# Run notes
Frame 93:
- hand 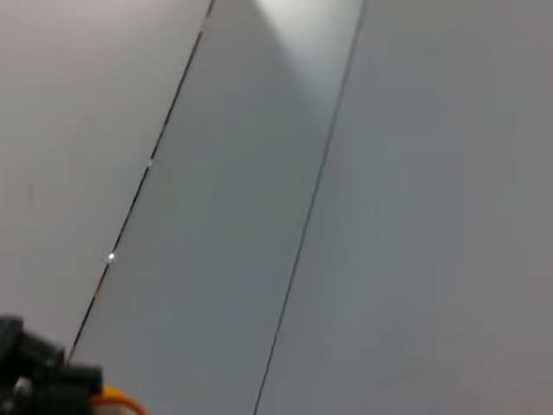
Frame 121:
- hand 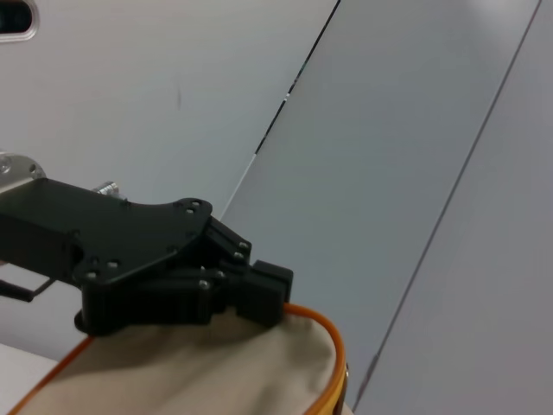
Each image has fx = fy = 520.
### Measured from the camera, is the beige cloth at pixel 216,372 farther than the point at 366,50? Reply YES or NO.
NO

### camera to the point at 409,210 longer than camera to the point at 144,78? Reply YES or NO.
NO

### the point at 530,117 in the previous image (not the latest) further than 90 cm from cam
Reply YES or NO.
NO

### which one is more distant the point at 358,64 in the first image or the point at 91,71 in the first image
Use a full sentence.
For the point at 358,64 in the first image versus the point at 91,71 in the first image, the deeper object is the point at 91,71 in the first image.

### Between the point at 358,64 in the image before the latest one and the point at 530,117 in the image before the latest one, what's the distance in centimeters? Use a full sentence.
distance from the point at 358,64 in the image before the latest one to the point at 530,117 in the image before the latest one is roughly 28.0 cm

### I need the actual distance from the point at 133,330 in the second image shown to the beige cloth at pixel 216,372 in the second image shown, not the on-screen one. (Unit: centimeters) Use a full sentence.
The segment joining the point at 133,330 in the second image shown and the beige cloth at pixel 216,372 in the second image shown has a length of 3.9 cm.

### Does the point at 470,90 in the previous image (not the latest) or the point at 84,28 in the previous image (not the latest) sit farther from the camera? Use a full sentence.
Comparing how far the point at 470,90 in the previous image (not the latest) and the point at 84,28 in the previous image (not the latest) are from the camera, the farther is the point at 84,28 in the previous image (not the latest).

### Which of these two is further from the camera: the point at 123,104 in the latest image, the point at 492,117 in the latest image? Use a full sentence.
When the point at 123,104 in the latest image and the point at 492,117 in the latest image are compared by camera distance, the farther is the point at 123,104 in the latest image.

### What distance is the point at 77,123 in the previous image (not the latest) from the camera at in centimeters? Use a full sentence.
The picture puts the point at 77,123 in the previous image (not the latest) at a depth of 89.0 cm.

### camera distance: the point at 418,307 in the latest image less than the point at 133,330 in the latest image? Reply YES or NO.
NO

